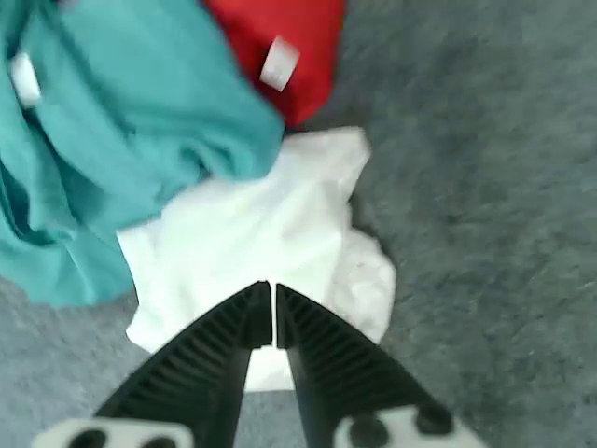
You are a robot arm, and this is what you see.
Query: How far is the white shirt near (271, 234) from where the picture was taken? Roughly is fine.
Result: 9 inches
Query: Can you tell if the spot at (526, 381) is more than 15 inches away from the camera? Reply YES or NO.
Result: NO
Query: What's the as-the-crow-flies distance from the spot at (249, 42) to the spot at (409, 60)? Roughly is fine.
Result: 3 inches
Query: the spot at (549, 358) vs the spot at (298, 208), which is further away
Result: the spot at (549, 358)
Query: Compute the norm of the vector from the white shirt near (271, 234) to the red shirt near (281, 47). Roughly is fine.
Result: 4 inches
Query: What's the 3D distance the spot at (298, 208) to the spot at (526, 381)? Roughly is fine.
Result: 7 inches
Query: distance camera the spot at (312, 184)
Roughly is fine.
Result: 8 inches
